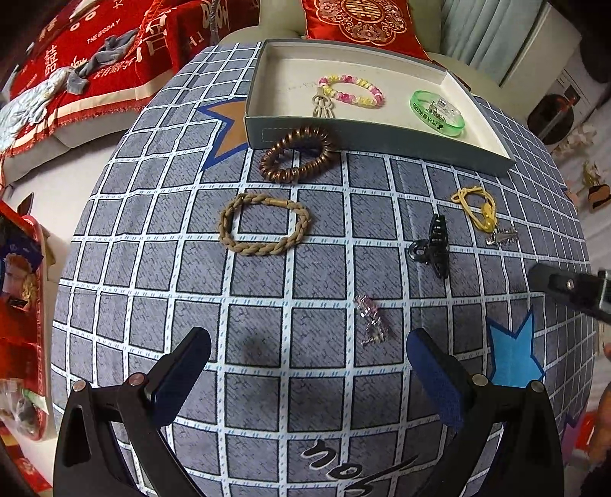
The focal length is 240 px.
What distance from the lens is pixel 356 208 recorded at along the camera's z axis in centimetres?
16.8

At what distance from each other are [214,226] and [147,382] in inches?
4.59

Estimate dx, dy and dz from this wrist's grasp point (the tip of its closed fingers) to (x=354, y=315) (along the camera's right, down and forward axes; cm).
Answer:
(2.9, -0.1, 1.3)

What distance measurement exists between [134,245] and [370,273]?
0.178 meters

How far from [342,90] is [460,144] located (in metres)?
0.142

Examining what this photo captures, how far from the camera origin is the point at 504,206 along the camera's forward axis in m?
0.191

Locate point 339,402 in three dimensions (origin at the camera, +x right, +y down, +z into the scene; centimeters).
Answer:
(1.9, 8.7, 12.5)

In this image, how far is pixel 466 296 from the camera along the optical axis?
0.154m

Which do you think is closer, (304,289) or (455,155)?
(304,289)

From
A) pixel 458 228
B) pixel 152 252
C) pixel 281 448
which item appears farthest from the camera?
pixel 458 228

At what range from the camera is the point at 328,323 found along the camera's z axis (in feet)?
0.462

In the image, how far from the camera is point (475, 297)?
154 millimetres

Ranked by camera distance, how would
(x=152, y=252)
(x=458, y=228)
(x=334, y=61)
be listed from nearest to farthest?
(x=152, y=252) → (x=458, y=228) → (x=334, y=61)

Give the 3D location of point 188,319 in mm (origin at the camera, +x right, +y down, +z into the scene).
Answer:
(-77, 37, 134)

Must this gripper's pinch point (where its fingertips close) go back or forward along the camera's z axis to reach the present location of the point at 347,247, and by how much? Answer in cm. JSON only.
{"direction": "forward", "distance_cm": 2.7}

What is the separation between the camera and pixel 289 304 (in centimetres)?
14.3

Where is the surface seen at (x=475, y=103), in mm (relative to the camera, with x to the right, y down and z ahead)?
(235, -221, 211)

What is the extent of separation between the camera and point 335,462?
4.37 inches

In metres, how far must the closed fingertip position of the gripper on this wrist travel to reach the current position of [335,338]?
0.022

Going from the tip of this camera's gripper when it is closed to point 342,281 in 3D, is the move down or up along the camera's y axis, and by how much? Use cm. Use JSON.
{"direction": "up", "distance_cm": 2.2}

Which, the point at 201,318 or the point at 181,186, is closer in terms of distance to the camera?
the point at 201,318

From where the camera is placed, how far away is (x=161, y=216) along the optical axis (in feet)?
0.513

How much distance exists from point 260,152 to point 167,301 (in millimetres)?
136

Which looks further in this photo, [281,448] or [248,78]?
[248,78]

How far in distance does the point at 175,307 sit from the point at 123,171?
155 millimetres

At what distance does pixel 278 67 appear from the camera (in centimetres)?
22.9

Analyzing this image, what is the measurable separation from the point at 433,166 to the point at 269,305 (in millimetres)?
194
